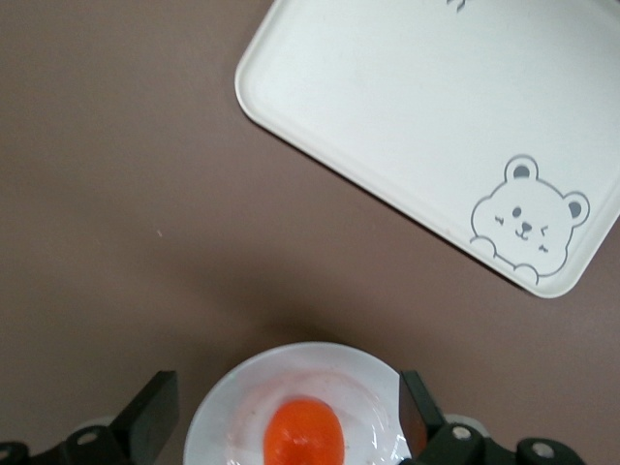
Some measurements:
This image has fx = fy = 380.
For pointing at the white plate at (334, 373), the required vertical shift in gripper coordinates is down.
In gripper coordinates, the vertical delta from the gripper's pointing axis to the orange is 0.123m down.
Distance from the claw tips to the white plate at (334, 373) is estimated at 0.204m.
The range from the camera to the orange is 0.328m.
